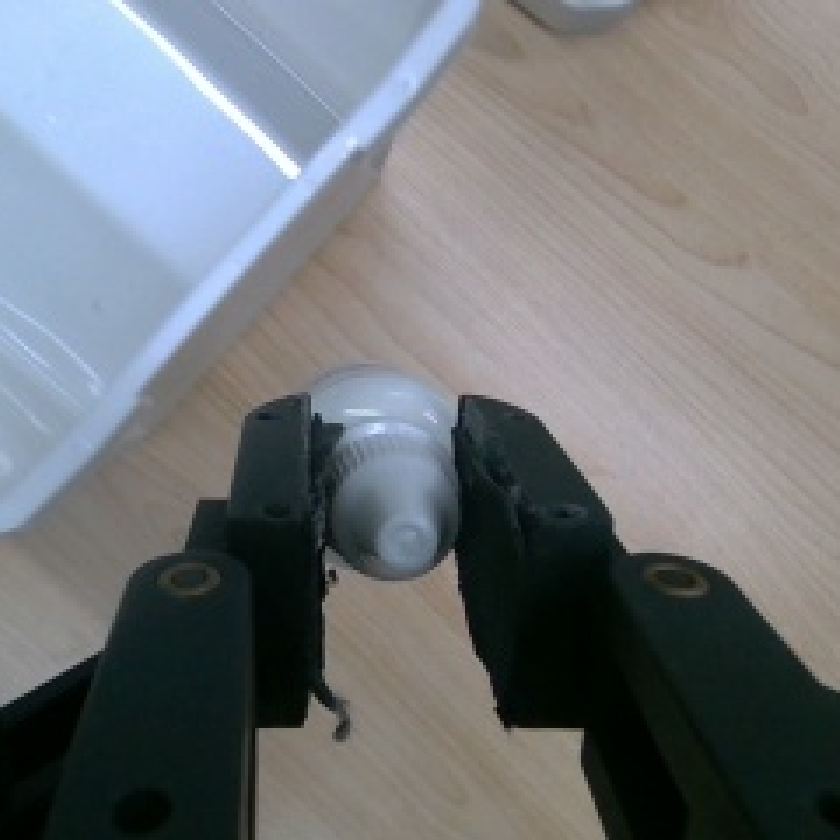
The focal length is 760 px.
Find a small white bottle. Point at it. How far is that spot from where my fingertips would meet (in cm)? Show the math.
Where the fingertips would meet: pixel (384, 463), depth ≈ 11.2 cm
Small white bottle: pixel (390, 467), depth ≈ 9.5 cm
Ahead = object depth - fingertip depth = 9.5 - 11.2 = -1.7 cm
Right of the fingertips ≈ -0.1 cm
Down from the fingertips ≈ -0.1 cm
Distance = √(ahead² + right² + down²) = √((-1.7)² + (-0.1)² + (-0.1)²) = 1.7 cm
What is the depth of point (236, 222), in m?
0.285
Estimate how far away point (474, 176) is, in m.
0.285
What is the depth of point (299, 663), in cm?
8.0
